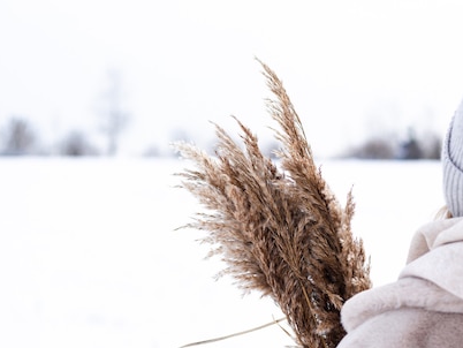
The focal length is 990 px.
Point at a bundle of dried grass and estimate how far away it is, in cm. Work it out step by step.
Position in the image: (280, 227)
Edges: (236, 121), (335, 347)
Size in the image = √((335 - 236)² + (347 - 121)²) = 247 px
Real size ≈ 39.2 cm
Distance from the camera = focal length × real size / size in the image = 990 × 39.2 / 247 = 157.1 cm
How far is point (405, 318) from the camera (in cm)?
126.3
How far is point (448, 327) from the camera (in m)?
1.258
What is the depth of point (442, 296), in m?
1.244
